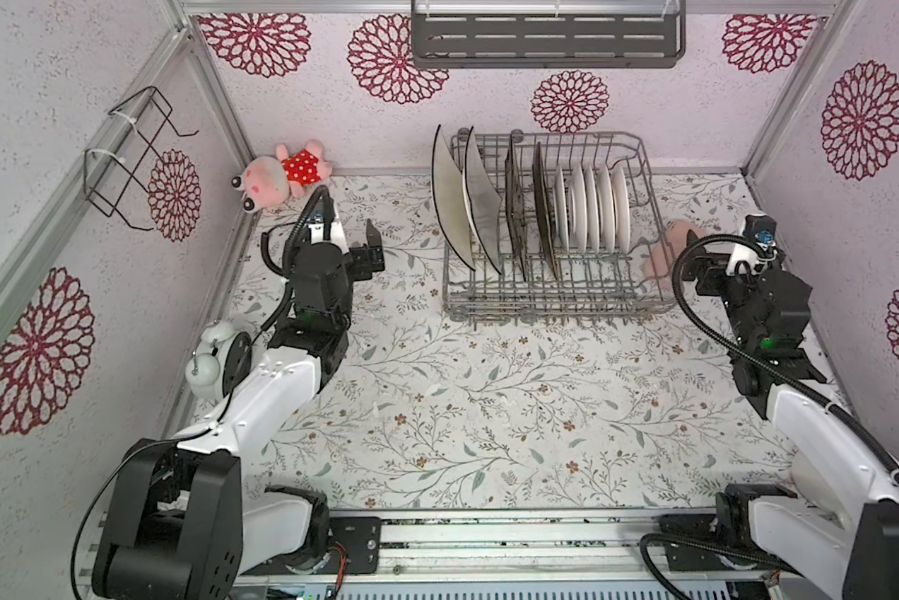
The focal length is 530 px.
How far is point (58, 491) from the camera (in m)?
0.705
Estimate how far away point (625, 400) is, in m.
0.898
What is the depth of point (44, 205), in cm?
67.9
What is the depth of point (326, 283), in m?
0.640
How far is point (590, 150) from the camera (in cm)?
122.7
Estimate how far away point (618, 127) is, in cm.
119.8
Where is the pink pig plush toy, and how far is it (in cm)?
(266, 183), 112.1 cm
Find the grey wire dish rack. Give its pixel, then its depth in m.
(529, 238), 1.097 m
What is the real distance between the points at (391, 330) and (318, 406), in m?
0.179
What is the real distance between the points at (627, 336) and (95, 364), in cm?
85.7
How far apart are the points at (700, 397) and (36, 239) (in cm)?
99.3
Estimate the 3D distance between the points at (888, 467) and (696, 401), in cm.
43.1
